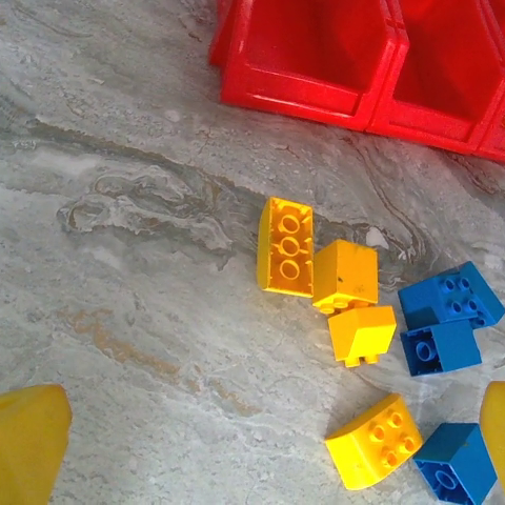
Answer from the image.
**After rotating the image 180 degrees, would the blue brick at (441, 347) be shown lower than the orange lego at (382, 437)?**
yes

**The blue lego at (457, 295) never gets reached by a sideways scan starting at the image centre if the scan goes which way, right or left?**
left

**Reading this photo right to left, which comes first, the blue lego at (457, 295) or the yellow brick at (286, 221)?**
the blue lego

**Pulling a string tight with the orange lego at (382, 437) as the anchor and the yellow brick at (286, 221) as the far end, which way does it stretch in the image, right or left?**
left

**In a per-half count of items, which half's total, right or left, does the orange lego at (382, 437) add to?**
right

